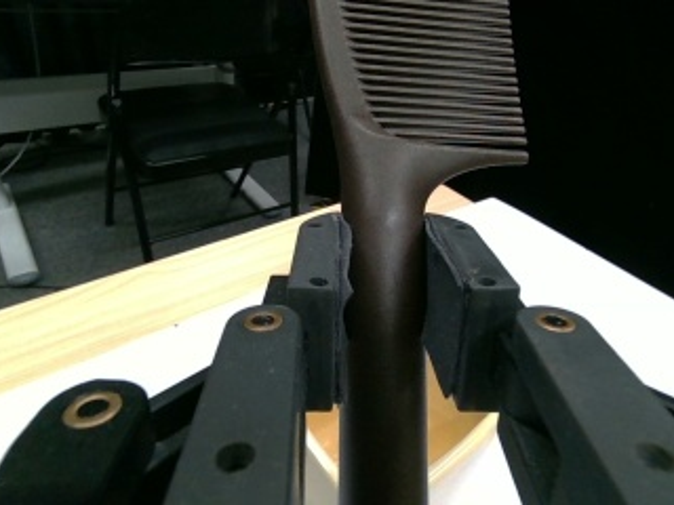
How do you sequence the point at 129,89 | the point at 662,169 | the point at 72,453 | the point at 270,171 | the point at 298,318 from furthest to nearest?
the point at 270,171
the point at 129,89
the point at 662,169
the point at 298,318
the point at 72,453

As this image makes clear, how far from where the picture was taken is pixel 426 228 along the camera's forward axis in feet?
0.347

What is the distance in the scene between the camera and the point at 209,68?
1504 millimetres

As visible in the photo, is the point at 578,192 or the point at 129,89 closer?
the point at 578,192

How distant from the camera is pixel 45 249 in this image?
4.342ft

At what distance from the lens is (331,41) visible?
4.61 inches

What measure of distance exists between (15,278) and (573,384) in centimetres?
141.4

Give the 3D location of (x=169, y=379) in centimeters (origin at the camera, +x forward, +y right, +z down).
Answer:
(29.3, -10.6, 8.1)

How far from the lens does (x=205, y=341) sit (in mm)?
321

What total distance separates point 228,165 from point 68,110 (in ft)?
2.045

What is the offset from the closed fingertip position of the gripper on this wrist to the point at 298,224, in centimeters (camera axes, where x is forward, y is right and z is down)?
(37.7, -5.4, -3.2)

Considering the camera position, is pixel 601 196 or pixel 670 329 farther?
pixel 601 196

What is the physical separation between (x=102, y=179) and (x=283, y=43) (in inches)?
37.05

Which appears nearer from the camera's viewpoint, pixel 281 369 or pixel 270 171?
pixel 281 369

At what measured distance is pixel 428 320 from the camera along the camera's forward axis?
3.95 inches

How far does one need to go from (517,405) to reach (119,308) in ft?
1.147

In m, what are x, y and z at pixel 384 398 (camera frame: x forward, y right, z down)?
(0.097, 0.010, 0.031)

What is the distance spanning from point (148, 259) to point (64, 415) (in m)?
1.173

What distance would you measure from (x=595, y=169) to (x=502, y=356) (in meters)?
1.049

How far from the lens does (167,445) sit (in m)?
0.069

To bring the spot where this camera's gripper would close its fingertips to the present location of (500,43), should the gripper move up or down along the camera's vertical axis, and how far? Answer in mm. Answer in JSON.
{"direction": "up", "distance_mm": 63}

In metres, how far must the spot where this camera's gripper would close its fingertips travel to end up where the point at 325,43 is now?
0.059

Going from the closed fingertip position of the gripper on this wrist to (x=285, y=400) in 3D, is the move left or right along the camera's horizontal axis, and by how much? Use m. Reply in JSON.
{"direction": "left", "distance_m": 0.020}

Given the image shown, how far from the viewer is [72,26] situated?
4.990ft

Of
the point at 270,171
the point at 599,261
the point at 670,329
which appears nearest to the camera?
the point at 670,329

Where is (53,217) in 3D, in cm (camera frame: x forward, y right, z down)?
(144.1, -87.8, -10.8)

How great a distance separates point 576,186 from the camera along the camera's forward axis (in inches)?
39.64
